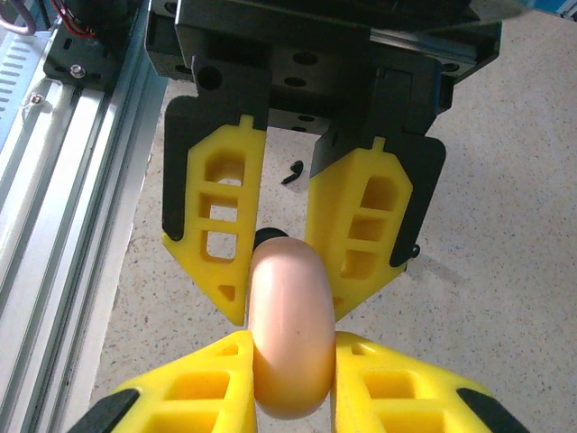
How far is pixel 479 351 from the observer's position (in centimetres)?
36.8

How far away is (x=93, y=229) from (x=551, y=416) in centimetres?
49.5

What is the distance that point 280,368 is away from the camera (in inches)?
3.05

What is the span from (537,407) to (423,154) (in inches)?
15.85

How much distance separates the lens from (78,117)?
1.194 ft

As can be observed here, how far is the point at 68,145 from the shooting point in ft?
1.153

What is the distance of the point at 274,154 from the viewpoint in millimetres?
398

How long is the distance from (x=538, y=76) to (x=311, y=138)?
411 millimetres

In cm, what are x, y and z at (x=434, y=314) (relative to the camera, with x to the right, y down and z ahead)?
(15.3, 10.0, 37.2)

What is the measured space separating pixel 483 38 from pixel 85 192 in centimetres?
35.0

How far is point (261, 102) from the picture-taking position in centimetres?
9.0

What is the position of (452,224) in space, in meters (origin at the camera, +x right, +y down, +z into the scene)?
(0.193, 0.005, 0.417)

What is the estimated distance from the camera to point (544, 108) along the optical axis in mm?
525

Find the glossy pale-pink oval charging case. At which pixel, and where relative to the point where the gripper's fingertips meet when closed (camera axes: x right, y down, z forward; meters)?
[287, 289], offset (-0.002, -0.018, -0.009)

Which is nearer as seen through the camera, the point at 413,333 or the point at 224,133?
the point at 224,133

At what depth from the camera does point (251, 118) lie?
0.090m

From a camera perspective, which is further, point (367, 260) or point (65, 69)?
point (65, 69)

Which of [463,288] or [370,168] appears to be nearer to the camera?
[370,168]
